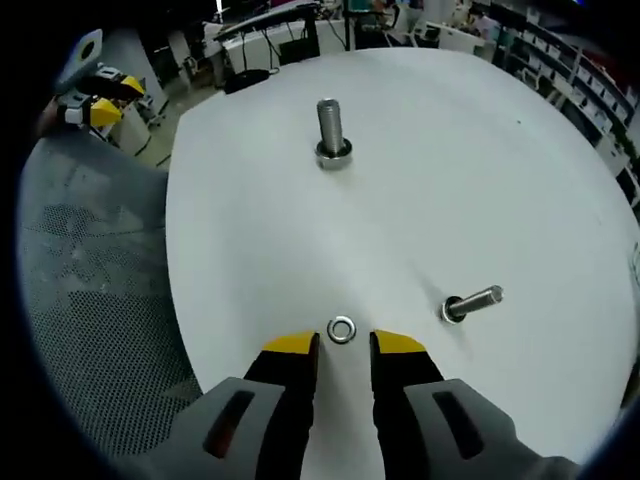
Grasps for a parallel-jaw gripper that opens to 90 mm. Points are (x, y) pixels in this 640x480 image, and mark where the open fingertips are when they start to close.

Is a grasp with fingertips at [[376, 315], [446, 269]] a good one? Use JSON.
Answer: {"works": false, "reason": "misses"}

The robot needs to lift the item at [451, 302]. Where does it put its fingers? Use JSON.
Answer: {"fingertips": [[461, 280], [475, 330]]}

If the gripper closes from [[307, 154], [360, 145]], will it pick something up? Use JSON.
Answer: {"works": false, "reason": "misses"}

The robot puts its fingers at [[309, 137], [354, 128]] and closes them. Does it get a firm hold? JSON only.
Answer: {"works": true}

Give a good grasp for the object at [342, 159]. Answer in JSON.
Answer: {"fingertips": [[309, 135], [353, 129]]}

